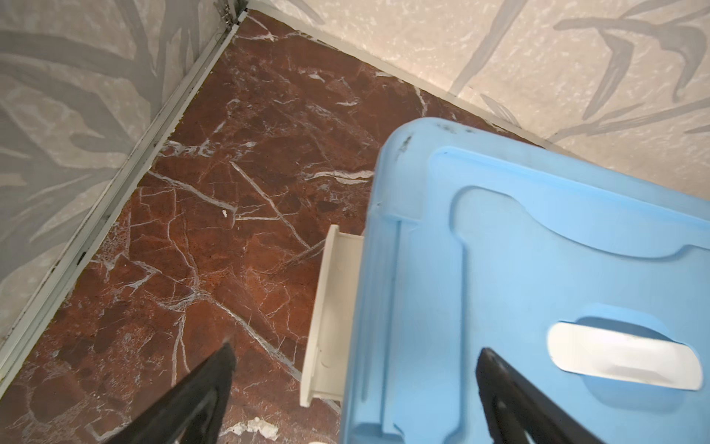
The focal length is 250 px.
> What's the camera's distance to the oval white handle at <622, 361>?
14.6 cm
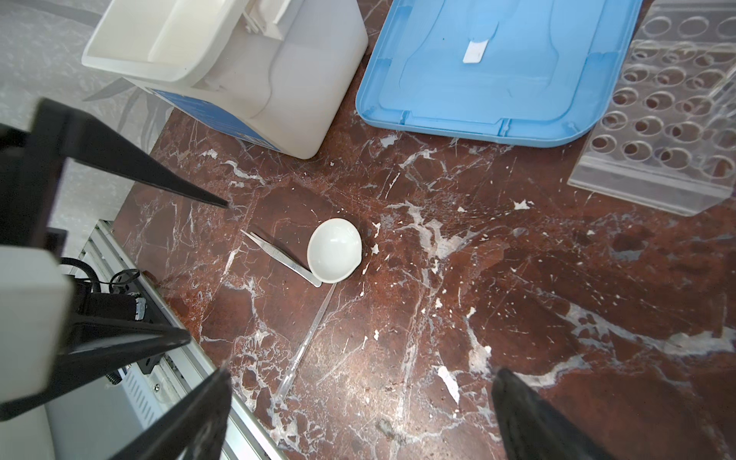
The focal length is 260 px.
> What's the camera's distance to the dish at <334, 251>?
28.8 cm
